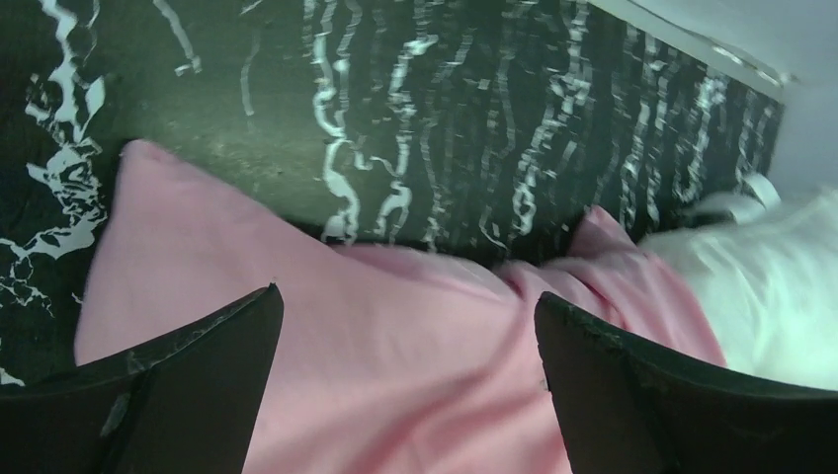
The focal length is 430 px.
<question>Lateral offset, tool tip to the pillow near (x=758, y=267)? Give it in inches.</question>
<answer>right 11.1</answer>
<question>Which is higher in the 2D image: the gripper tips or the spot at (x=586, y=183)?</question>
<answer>The spot at (x=586, y=183).</answer>
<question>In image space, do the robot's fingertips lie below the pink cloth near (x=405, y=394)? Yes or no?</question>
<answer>No.</answer>
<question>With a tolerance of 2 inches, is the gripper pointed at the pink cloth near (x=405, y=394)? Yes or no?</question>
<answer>No.</answer>
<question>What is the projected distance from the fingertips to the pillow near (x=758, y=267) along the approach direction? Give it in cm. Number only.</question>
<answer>11.9</answer>
